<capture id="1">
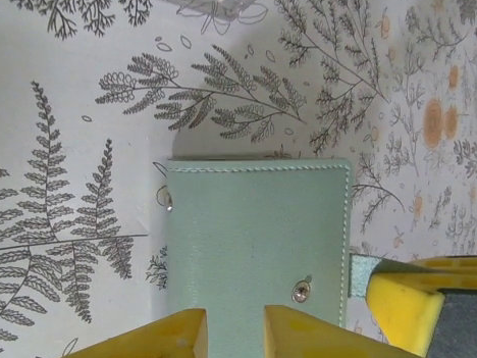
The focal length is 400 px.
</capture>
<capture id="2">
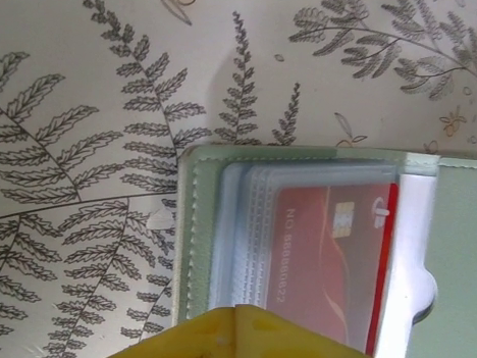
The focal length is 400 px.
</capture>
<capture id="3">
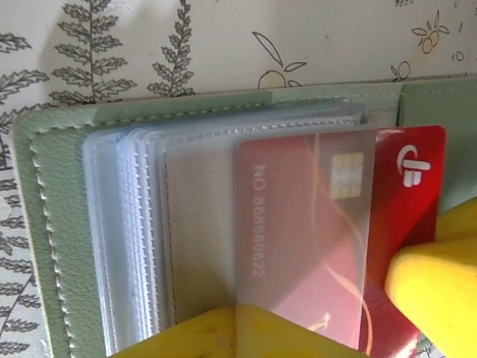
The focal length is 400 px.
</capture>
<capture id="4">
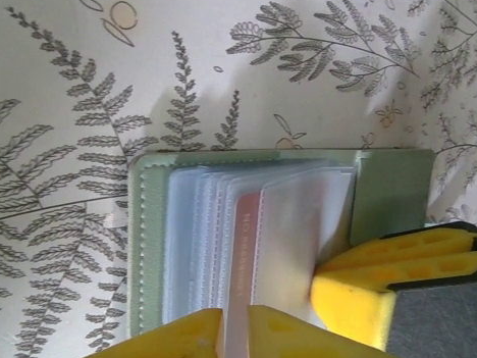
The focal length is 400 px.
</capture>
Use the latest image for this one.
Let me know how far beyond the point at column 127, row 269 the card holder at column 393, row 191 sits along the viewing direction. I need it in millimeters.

68mm

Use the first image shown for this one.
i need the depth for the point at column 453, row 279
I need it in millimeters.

154mm

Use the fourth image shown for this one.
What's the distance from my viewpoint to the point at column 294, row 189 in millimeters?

141mm

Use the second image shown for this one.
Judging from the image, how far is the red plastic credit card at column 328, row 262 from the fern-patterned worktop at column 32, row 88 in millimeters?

91mm

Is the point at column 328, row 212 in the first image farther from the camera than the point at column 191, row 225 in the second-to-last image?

yes

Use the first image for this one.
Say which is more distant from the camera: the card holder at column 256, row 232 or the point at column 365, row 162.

the point at column 365, row 162

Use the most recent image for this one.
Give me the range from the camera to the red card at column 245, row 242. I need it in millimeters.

128mm

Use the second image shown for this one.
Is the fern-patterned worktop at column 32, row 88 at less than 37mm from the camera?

no

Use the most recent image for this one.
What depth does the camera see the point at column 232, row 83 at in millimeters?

133mm

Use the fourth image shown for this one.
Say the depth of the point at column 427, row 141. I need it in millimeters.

210mm

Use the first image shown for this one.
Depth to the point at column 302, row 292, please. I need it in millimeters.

164mm

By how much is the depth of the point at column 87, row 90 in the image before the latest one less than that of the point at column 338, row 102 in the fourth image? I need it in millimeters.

88mm

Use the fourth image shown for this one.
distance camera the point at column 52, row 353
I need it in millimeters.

115mm

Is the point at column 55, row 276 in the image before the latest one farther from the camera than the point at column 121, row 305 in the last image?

no

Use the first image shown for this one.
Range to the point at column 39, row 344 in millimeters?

121mm

